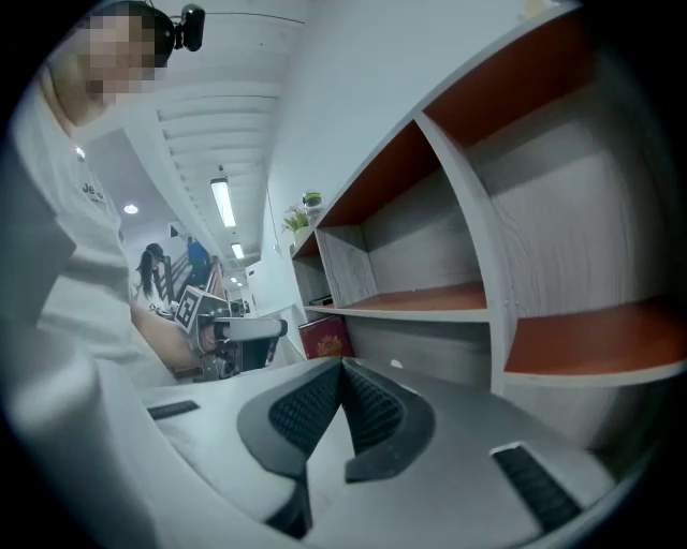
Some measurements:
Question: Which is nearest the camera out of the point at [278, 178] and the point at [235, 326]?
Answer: the point at [235, 326]

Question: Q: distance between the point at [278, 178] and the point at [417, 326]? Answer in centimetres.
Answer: 133.0 centimetres

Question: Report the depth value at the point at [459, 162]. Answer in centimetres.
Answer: 11.4 centimetres

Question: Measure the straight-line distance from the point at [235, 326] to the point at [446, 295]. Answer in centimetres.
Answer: 30.2 centimetres

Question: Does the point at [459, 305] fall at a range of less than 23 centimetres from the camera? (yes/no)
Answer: yes

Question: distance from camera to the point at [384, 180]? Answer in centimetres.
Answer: 24.4 centimetres

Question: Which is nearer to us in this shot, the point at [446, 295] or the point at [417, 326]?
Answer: the point at [446, 295]

